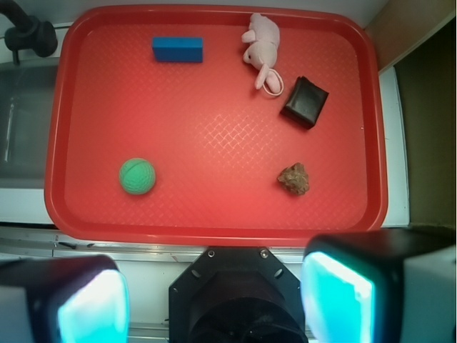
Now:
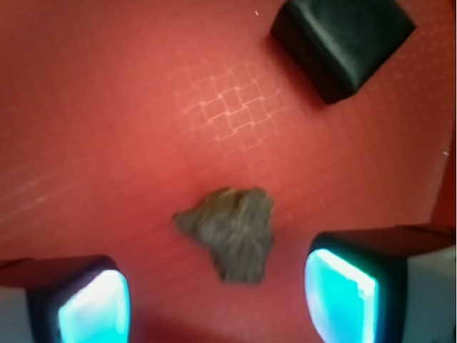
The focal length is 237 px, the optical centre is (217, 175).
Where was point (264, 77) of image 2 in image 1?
[283, 128]
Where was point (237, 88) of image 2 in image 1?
[276, 135]
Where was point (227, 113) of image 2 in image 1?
[275, 144]
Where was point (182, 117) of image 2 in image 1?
[261, 151]
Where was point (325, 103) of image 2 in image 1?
[307, 129]
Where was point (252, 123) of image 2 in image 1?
[285, 144]
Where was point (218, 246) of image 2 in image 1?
[293, 180]
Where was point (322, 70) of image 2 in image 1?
[302, 121]
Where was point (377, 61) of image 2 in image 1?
[318, 112]
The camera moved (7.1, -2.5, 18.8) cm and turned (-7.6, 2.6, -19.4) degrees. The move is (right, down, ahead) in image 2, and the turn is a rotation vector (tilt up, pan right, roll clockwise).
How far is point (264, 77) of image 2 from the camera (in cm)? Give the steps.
Match in image 1: (283, 128)
Lens distortion: small
Corrected for the turn = (283, 128) rotated by (7.6, -2.6, 19.4) degrees = (291, 119)
Disparity in y = 119 - 77 = 42 px
Pixels from centre = 119 - 175 = -56 px
Depth = (focal length * move down - pixels from centre * move ahead) / disparity = (237 * (-2.5) - (-56) * 18.8) / 42 = (-592.5 - (-1052.8)) / 42 = 460.3 / 42 = 11.0 cm
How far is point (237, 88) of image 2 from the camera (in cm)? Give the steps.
Match in image 1: (276, 135)
Lens distortion: small
Corrected for the turn = (276, 135) rotated by (7.6, -2.6, 19.4) degrees = (282, 124)
Disparity in x = 282 - 237 = 45 px
Pixels from centre = 282 - 217 = 65 px
Depth = (focal length * move right - pixels from centre * move ahead) / disparity = (237 * 7.1 - 65 * 18.8) / 45 = (1682.7 - 1222) / 45 = 460.7 / 45 = 10.2 cm
